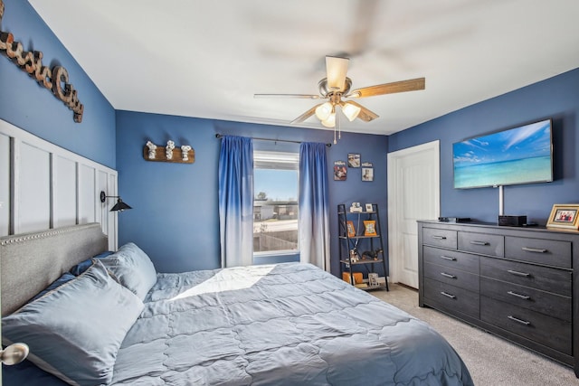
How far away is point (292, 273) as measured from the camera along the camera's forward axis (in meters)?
2.76

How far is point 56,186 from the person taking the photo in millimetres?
1834

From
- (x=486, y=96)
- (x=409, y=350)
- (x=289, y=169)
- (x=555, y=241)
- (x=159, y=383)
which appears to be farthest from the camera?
(x=289, y=169)

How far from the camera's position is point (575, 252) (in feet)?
6.85

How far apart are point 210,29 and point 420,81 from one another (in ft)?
4.83

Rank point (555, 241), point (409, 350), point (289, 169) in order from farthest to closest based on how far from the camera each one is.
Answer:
point (289, 169), point (555, 241), point (409, 350)

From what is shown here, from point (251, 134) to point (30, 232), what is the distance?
2777 millimetres

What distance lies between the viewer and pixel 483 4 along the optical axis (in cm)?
160

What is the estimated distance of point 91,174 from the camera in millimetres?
2502

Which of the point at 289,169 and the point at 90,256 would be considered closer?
the point at 90,256

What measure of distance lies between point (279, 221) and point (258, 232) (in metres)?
0.36

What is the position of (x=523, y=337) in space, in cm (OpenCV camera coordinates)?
(208, 129, 242)

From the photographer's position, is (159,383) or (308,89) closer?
(159,383)

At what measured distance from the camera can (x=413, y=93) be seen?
288cm

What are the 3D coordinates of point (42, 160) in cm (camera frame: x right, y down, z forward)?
(-152, -20, 168)

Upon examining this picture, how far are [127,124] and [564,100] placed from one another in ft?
15.1

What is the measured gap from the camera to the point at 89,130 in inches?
97.3

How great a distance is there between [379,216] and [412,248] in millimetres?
694

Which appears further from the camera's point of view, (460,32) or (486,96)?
(486,96)

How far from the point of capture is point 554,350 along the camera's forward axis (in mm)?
2215

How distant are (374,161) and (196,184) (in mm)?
2864

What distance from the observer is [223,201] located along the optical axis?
3650 millimetres

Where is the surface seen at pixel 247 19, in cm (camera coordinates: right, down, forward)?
(-27, -110, 173)
